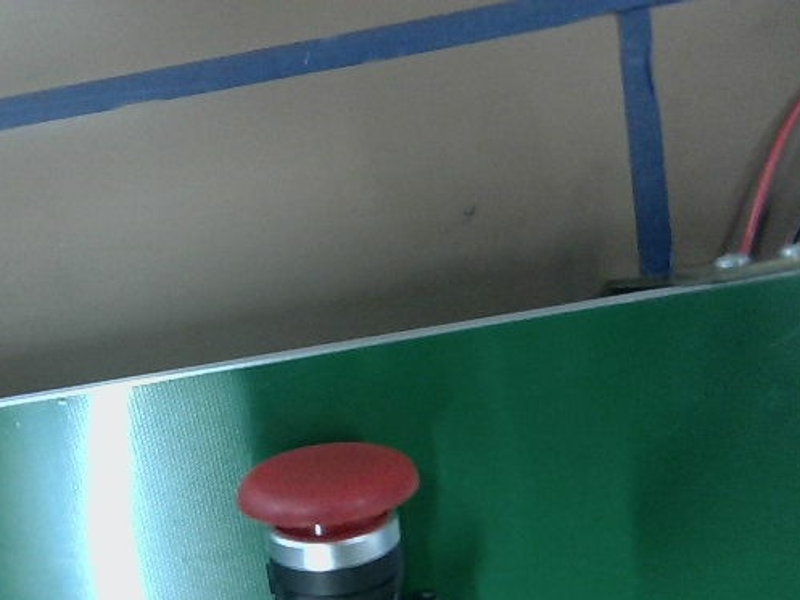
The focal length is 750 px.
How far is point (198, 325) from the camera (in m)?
0.25
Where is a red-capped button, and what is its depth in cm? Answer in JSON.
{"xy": [334, 489], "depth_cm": 16.1}
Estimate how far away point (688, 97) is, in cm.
22.9
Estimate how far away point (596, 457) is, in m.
0.18
